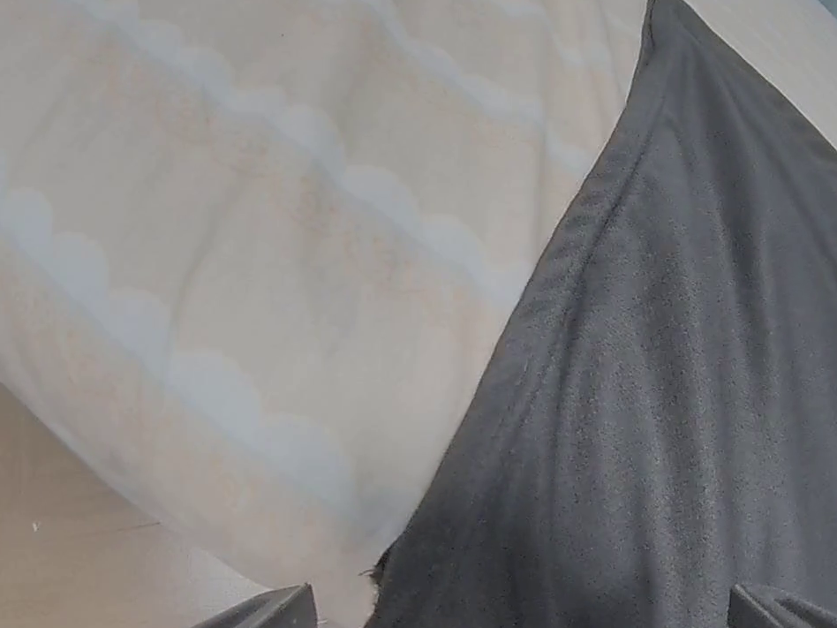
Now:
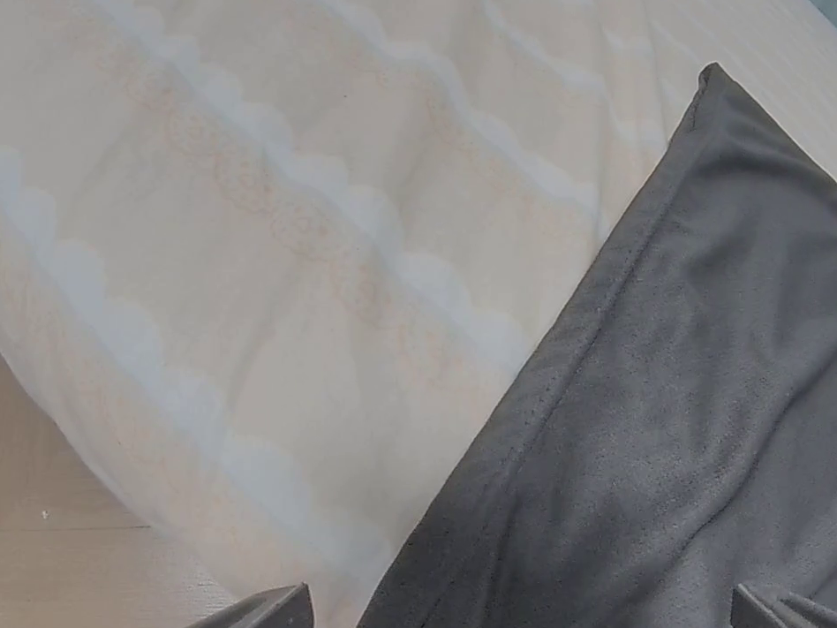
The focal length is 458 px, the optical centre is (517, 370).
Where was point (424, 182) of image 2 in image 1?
[364, 102]
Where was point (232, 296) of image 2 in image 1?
[176, 217]
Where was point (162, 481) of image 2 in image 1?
[114, 412]
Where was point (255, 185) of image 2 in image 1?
[197, 117]
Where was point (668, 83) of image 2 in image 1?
[611, 11]
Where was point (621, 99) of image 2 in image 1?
[562, 25]
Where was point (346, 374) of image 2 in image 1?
[292, 281]
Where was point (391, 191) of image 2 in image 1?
[331, 111]
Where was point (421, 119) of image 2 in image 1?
[359, 49]
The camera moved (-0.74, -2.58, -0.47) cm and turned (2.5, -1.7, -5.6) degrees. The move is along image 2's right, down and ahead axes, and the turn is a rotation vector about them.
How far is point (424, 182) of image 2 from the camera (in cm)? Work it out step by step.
Same point in image 1: (364, 102)
Lens distortion: too large to triangulate
Estimated depth ≈ 15.1 cm
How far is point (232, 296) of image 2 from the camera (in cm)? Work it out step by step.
Same point in image 1: (176, 217)
Lens distortion: too large to triangulate
Estimated depth ≈ 11.5 cm
